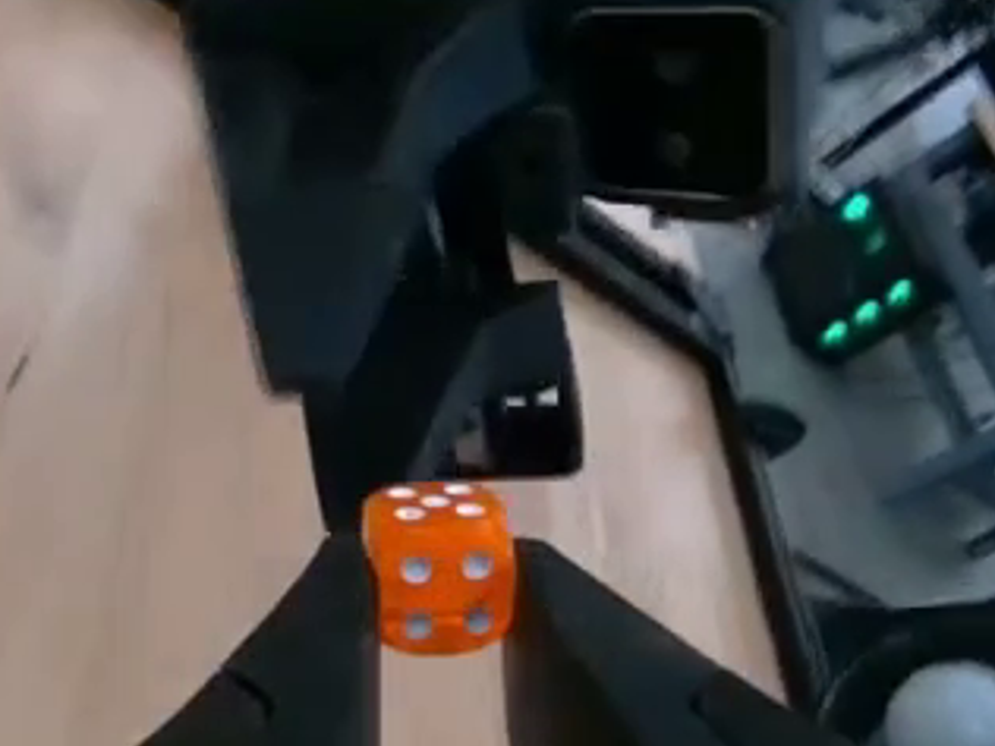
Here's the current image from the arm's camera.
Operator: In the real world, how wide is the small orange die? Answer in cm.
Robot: It's about 1.4 centimetres across.
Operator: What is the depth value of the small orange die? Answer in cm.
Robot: I'd estimate 9.9 centimetres.
